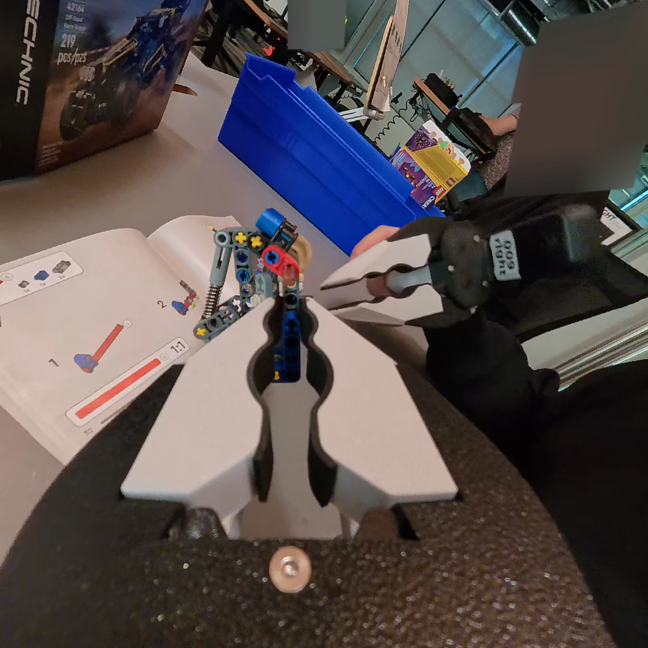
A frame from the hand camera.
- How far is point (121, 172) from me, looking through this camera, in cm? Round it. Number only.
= 28
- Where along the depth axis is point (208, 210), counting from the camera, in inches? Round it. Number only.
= 13
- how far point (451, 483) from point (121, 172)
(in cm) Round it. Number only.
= 33
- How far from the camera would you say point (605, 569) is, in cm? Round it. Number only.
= 22
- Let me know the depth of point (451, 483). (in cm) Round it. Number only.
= 7
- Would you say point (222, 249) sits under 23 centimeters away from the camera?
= Yes.
